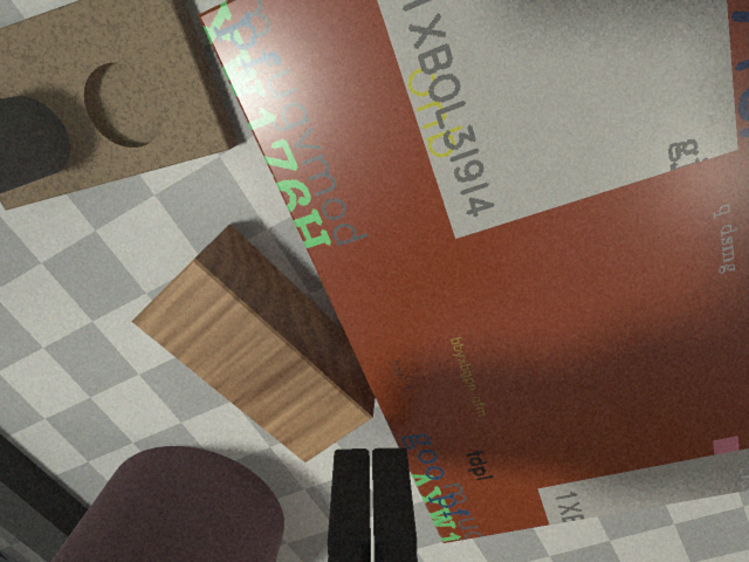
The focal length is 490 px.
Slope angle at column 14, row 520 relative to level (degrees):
0 degrees
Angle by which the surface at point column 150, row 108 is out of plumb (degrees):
90 degrees
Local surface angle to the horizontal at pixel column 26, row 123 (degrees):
90 degrees
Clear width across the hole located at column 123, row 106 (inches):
1.0 inches
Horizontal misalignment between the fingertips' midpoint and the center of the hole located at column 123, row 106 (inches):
4.9 inches
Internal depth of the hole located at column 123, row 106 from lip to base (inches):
0.2 inches
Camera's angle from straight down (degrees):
26 degrees
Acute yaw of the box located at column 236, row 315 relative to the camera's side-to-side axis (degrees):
47 degrees
